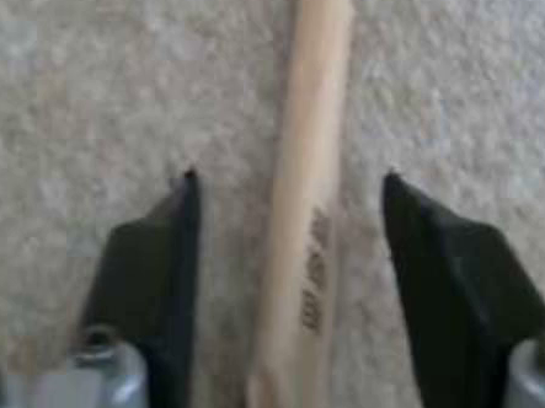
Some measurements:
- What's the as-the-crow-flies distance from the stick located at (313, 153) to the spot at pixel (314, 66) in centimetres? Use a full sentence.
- The vector from the stick located at (313, 153) to the spot at pixel (314, 66) has a length of 2.0 centimeters.
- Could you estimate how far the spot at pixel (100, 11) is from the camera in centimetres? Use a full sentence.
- From the lens, the spot at pixel (100, 11) is about 13.4 centimeters away.
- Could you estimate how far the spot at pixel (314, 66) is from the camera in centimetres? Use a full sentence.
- From where the picture was taken, the spot at pixel (314, 66) is about 14.2 centimeters away.
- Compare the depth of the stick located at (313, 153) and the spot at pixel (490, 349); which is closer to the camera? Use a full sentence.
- Of the two, the stick located at (313, 153) and the spot at pixel (490, 349), the one nearest the camera is the spot at pixel (490, 349).
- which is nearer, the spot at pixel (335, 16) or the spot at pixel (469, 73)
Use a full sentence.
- Checking the spot at pixel (335, 16) against the spot at pixel (469, 73), the one with less depth is the spot at pixel (335, 16).
